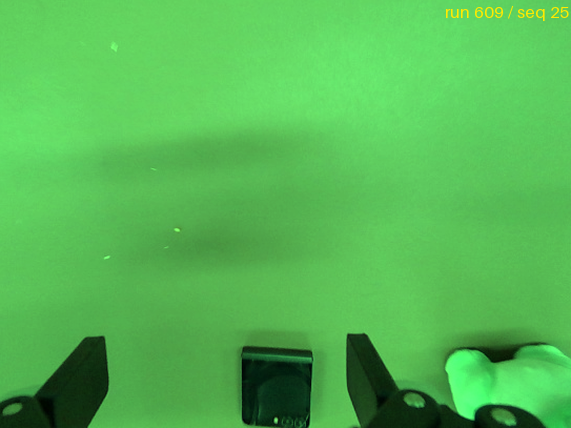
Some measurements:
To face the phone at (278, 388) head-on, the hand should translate 38 mm to the right and 165 mm down.
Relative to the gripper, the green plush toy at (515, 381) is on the right.
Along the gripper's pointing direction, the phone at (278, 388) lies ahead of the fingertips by 228 mm.
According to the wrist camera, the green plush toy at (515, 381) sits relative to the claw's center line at 111 mm down.
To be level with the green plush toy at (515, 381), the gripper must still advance 149 mm.
